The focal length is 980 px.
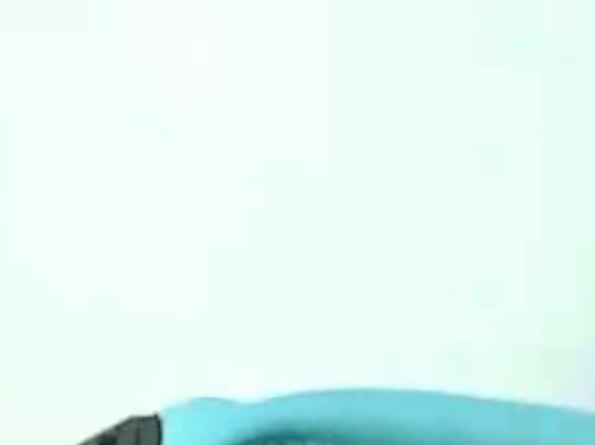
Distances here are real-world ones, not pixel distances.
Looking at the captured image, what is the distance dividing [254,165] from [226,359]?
97 millimetres

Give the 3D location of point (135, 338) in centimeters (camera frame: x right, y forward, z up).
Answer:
(-7.8, 46.8, -5.6)

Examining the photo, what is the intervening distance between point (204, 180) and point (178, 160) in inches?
0.57

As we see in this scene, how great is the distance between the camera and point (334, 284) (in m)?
0.448

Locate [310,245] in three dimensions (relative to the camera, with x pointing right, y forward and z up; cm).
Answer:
(0.6, 44.5, -1.0)

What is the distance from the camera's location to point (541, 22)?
0.405m

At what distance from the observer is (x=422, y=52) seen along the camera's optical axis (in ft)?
1.359

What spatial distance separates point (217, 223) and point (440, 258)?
100 mm

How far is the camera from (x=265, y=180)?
17.24 inches

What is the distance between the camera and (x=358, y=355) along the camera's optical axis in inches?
17.99

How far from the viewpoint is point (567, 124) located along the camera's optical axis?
41.6cm

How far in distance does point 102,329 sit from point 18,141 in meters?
0.099

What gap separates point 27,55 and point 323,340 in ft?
0.613

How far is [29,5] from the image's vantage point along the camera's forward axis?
1.394ft

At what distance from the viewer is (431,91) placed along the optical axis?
1.372 feet

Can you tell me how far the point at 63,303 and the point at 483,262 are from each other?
197mm

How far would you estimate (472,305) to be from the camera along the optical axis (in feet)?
1.454

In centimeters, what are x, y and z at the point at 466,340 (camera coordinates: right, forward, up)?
(7.6, 44.9, -5.3)
